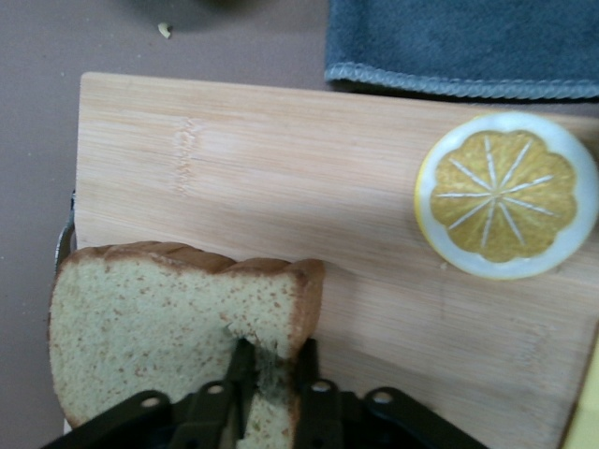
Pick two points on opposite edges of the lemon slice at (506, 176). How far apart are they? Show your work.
True size ~ 5.9 cm
Endpoints: (506, 112), (506, 278)
Size in pixels = 278 - 112 = 166 px
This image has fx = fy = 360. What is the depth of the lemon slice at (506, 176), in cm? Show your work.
Distance from the camera = focal length * true size / size in pixels = 360 * 5.9 / 166 = 12.8 cm
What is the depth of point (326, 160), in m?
0.15
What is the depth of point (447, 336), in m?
0.14
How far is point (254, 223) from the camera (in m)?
0.16
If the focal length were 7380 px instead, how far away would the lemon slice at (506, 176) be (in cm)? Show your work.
Distance from the camera = focal length * true size / size in pixels = 7380 * 5.9 / 166 = 262.3 cm
